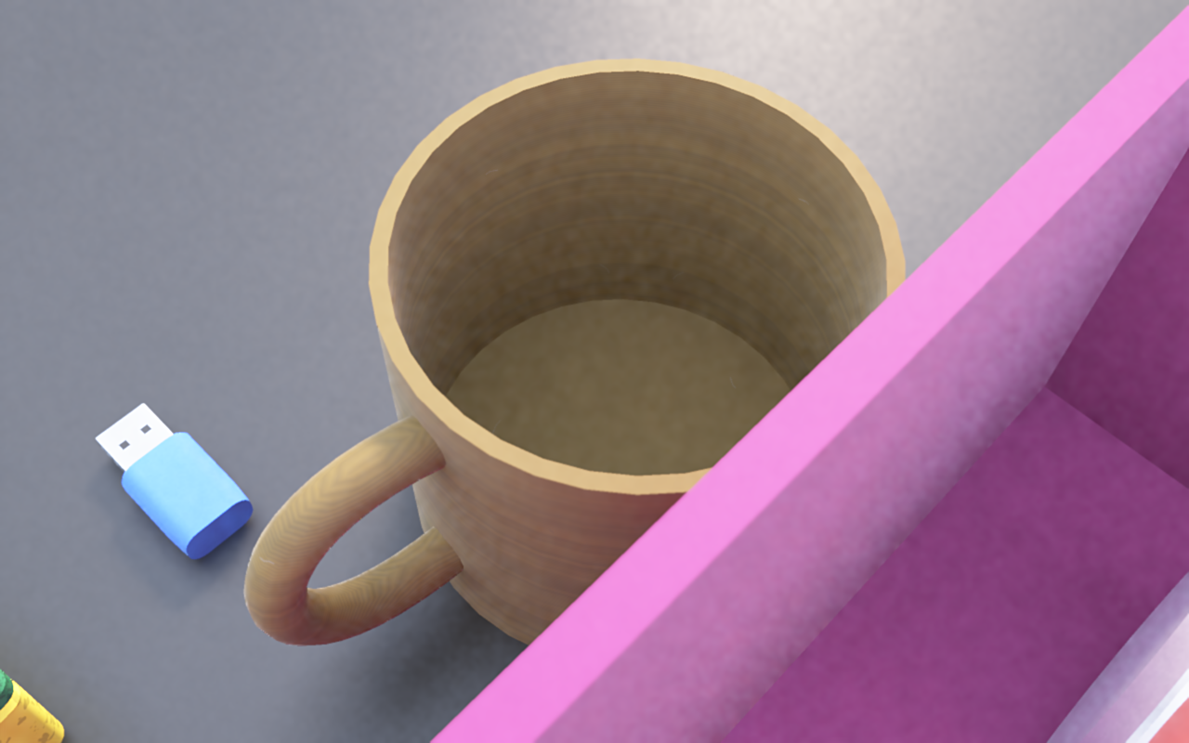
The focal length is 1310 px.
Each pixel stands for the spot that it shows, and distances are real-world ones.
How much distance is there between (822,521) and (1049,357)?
10.4 centimetres

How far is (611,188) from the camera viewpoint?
0.862 feet

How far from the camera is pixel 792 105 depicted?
0.23m

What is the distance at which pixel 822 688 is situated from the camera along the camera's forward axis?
0.25 meters

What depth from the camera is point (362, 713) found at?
250mm

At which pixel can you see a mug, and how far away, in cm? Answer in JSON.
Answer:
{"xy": [579, 333], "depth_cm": 29.1}

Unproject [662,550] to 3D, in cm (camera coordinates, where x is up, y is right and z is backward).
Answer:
(-1.9, 0.7, -13.9)

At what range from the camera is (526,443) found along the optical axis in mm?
277

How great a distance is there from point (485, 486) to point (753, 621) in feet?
0.16

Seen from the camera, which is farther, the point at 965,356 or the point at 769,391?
the point at 769,391

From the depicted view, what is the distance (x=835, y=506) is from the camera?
177 mm

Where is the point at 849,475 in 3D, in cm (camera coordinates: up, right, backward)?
(-1.3, 3.3, -17.0)

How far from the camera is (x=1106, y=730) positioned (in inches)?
7.34

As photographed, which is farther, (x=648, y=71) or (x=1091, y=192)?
(x=648, y=71)

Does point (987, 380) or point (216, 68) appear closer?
point (987, 380)

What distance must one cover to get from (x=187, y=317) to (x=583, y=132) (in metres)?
0.11

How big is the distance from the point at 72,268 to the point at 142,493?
0.07m

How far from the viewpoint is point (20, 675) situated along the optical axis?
253 millimetres
